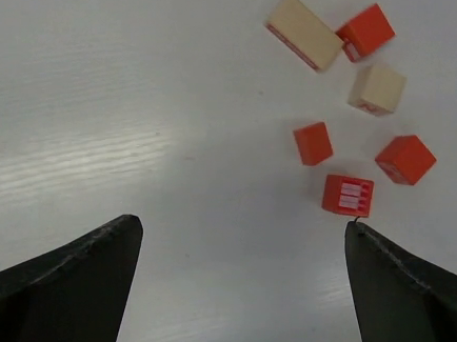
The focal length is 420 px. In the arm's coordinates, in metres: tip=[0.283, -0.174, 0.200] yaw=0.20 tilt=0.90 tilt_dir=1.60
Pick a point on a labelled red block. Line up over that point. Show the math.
Labelled red block: at (346, 196)
Going straight down, the gripper lands at: (202, 202)
Gap right in the image ≈ 0.107 m
Gap up in the image ≈ 0.006 m
Image right, in the arm's axes = (cos(yaw), sin(yaw)) = (cos(0.20), sin(0.20)) = (0.980, 0.199)
Image up, in the arm's axes = (-sin(yaw), cos(yaw)) = (-0.199, 0.980)
Move = gap right × image right + gap up × image up = 0.107 × (0.980, 0.199) + 0.006 × (-0.199, 0.980) = (0.104, 0.027) m
Target = tip + move = (0.283, -0.174) + (0.104, 0.027) = (0.387, -0.147) m
Distance to move = √(0.104² + 0.027²) = 0.107 m
Already lined up (within 0.02 m)? 0.107 ≥ 0.02, so no
